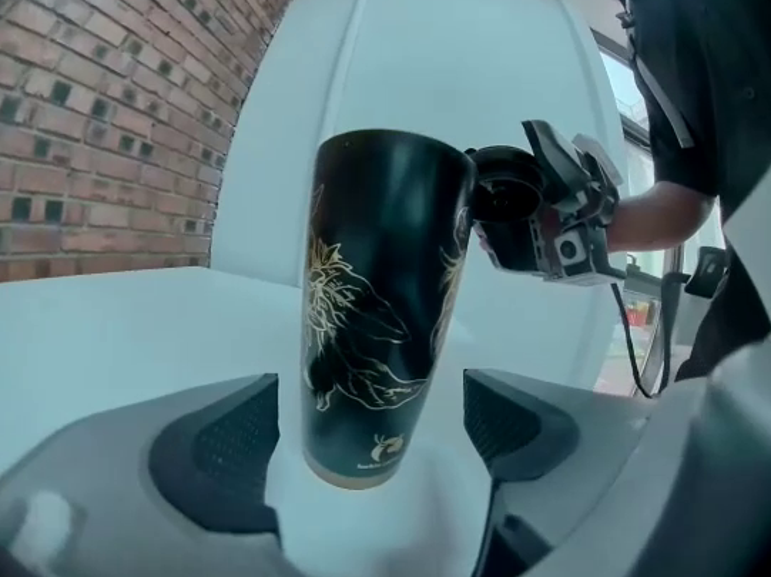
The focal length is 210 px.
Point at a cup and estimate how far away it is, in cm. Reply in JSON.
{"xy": [388, 230], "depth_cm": 6.7}
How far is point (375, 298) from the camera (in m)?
0.070
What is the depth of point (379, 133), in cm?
6.3
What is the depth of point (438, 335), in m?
0.079
